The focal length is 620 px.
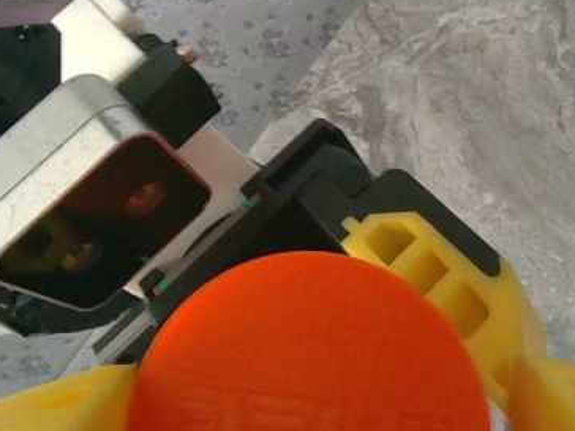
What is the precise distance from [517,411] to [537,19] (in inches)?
20.82

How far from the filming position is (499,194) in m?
0.497

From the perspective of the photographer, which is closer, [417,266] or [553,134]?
[417,266]

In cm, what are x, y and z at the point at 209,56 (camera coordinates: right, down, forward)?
(-10.1, -20.7, 79.1)

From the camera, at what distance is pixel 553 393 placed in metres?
0.079

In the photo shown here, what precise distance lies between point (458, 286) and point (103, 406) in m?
0.089

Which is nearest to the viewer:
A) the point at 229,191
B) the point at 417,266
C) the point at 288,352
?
the point at 288,352

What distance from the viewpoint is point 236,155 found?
18.0 centimetres

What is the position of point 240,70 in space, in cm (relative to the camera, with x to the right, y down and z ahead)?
(-6.2, -19.5, 81.7)

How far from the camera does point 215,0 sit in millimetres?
759

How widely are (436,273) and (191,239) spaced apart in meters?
0.071

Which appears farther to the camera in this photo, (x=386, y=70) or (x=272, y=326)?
(x=386, y=70)

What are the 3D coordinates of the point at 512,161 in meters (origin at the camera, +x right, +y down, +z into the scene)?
(0.186, -0.044, 0.500)

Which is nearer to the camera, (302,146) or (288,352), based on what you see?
(288,352)

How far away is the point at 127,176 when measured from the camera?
127 millimetres

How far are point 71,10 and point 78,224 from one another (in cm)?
5.6

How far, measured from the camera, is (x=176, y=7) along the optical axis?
745 mm

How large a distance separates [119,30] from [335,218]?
0.232ft

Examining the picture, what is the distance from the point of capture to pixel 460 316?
14.5 centimetres

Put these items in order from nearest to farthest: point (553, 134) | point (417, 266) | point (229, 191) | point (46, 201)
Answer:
point (46, 201)
point (417, 266)
point (229, 191)
point (553, 134)

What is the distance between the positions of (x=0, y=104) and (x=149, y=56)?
0.086m

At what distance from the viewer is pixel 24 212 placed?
12.0 cm

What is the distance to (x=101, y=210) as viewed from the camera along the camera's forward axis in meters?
0.130
